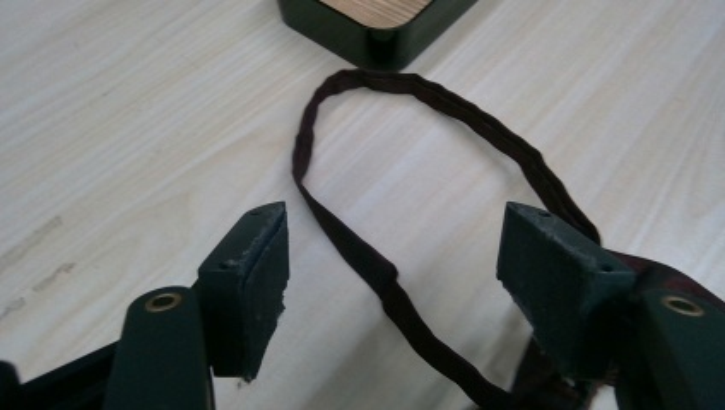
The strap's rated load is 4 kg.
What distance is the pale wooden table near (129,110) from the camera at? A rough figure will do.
21 centimeters

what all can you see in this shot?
Two dark gripper fingers, a looped dark strap attached to some dark fabric, and part of a dark-rimmed tray or box on a pale wood-grain surface.

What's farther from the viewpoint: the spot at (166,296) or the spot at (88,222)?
the spot at (88,222)

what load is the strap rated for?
The strap is rated for 4 kg.

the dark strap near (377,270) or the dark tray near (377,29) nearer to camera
the dark strap

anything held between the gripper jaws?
Nothing held between them.

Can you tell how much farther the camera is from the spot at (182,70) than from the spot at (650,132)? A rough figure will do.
3 centimeters

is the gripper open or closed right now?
It's open.

